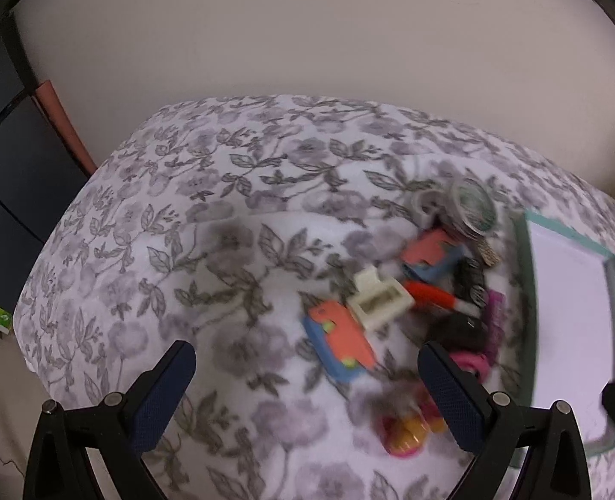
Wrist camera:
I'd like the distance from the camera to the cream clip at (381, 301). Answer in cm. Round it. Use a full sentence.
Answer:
From the lens, the cream clip at (381, 301) is about 21 centimetres away.
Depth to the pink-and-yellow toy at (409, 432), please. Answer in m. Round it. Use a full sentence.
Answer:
The pink-and-yellow toy at (409, 432) has a depth from the camera of 0.15 metres.
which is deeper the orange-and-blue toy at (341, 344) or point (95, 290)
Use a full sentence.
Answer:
In this photo, of the orange-and-blue toy at (341, 344) and point (95, 290), the more distant one is point (95, 290).
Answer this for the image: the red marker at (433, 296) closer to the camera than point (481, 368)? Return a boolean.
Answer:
false
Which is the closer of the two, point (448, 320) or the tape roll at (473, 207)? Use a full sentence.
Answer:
Comparing point (448, 320) with the tape roll at (473, 207), the nearer to the camera is point (448, 320).
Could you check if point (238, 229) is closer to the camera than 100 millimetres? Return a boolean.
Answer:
false
